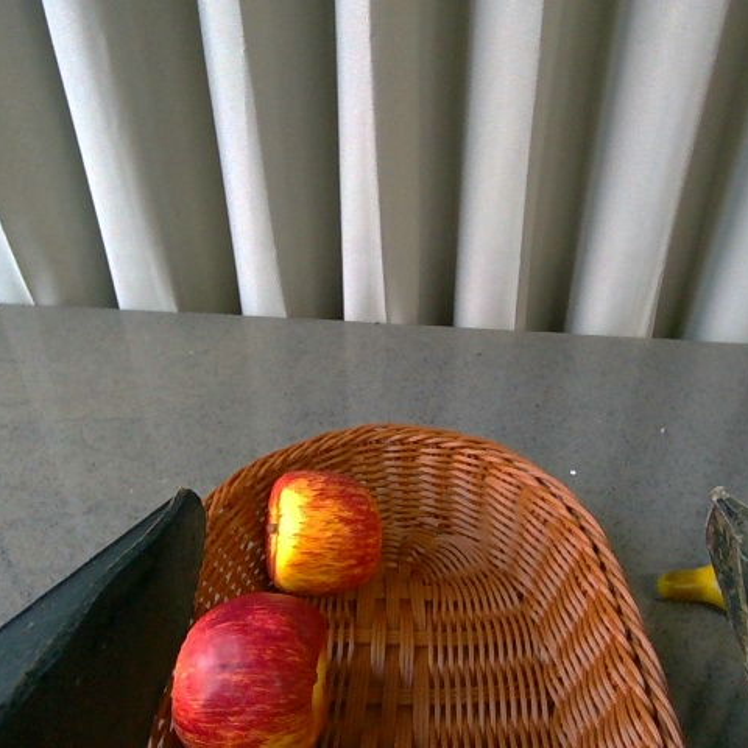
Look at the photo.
(1) Does the basket at <496, 631> appear on the right-hand side relative to the gripper? Yes or no?
Solution: Yes
(2) Does the apple at <323, 518> appear on the right-hand side relative to the gripper? Yes or no?
Solution: No
(3) Work out how far the apple at <323, 518> is from the camera's viewpoint. [cm] Answer in a sentence.
Solution: The estimated depth of the apple at <323, 518> from the camera is 31.7 centimetres.
(4) Ignoring left-right and up-down, how far ahead of the fingers along the tool axis is the basket at <496, 631>? [cm] Answer in a sentence.
Solution: The forward distance from the fingertips along the gripper's pointing direction to the basket at <496, 631> is 14.3 centimetres.
